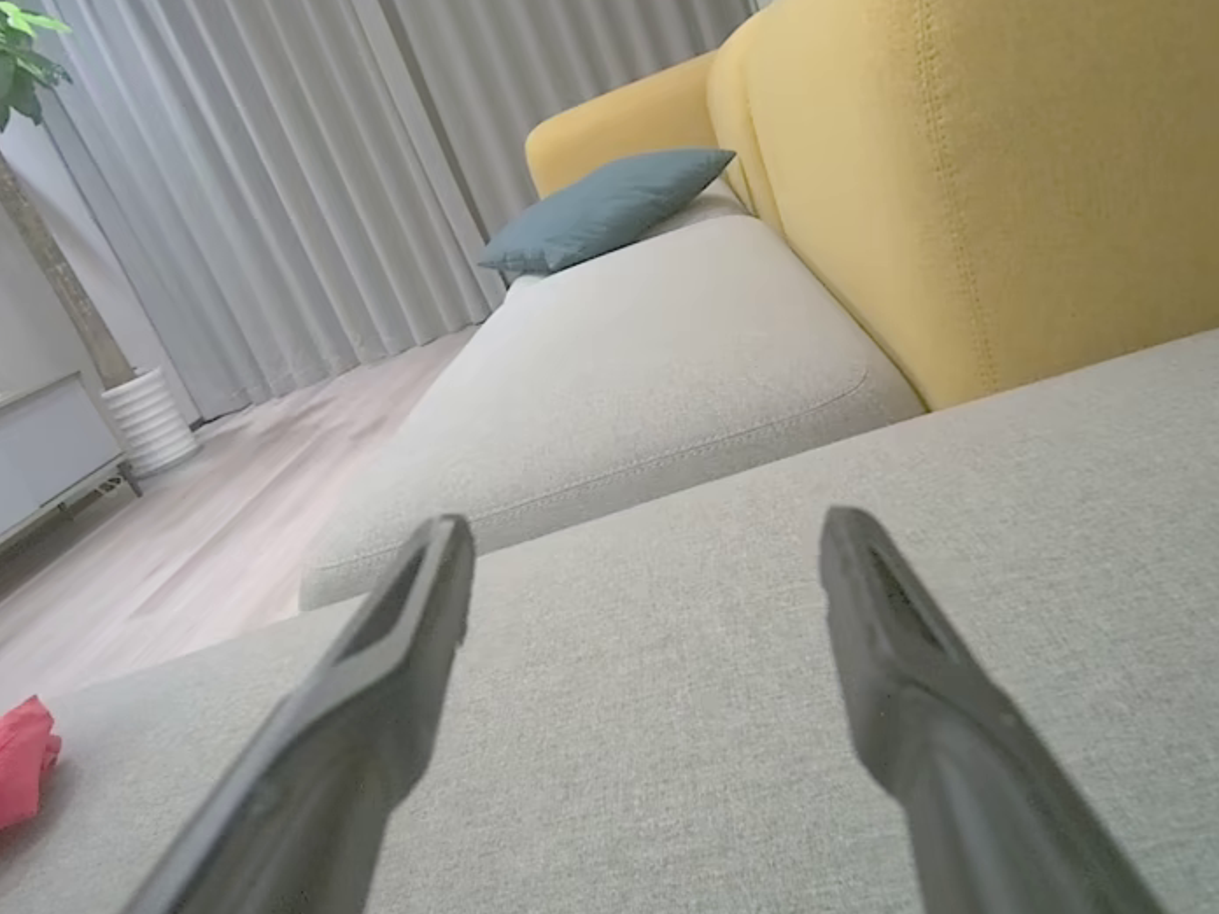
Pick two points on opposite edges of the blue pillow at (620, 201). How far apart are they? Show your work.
Actual size ≈ 53.2 cm
Edge pixels: (495, 269), (716, 151)
Size in pixels = √((716 - 495)² + (269 - 151)²) = 251 px
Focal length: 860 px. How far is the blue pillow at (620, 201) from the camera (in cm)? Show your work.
Distance = focal length × actual size / size in pixels = 860 × 53.2 / 251 = 182.3 cm
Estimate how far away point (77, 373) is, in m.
2.99
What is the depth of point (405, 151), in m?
3.66
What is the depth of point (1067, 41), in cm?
49.8
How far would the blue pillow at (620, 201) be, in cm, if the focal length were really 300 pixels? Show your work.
Distance = focal length × actual size / size in pixels = 300 × 53.2 / 251 = 63.6 cm
